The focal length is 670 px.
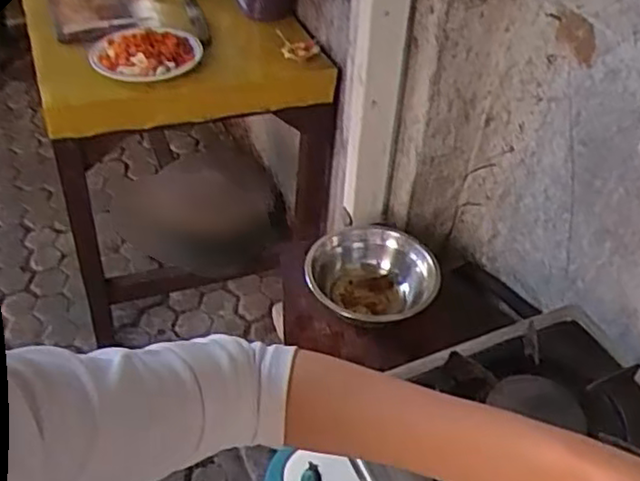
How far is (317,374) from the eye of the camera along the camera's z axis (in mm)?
411

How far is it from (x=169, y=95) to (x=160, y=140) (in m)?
0.964

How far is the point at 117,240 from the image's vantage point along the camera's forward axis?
2.082 m

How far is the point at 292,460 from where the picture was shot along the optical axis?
2.304 feet

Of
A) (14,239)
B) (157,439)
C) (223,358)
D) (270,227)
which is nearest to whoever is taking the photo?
(157,439)

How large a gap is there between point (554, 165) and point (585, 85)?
13.4cm

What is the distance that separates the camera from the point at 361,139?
1.052 metres

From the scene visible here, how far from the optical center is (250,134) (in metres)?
2.086

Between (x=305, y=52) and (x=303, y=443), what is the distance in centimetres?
111.3

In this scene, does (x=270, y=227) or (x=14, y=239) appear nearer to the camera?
(x=270, y=227)

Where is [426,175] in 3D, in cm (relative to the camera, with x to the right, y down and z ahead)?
(16.6, -10.1, 105.2)

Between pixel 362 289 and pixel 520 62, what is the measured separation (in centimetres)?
39.8

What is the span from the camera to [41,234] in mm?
2050

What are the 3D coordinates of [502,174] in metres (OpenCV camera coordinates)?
(0.272, -0.098, 1.002)

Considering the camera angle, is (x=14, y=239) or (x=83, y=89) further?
(x=14, y=239)

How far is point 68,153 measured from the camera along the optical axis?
1.323 m

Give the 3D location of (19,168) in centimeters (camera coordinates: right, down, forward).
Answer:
(-102.7, -24.6, 230.1)

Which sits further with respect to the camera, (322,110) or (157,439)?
(322,110)

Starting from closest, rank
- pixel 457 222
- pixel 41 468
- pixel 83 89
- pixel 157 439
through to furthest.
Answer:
pixel 41 468
pixel 157 439
pixel 457 222
pixel 83 89

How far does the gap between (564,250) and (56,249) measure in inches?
61.66

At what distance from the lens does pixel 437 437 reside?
0.377m

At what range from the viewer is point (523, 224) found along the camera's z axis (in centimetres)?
98.9

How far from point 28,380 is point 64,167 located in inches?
45.20
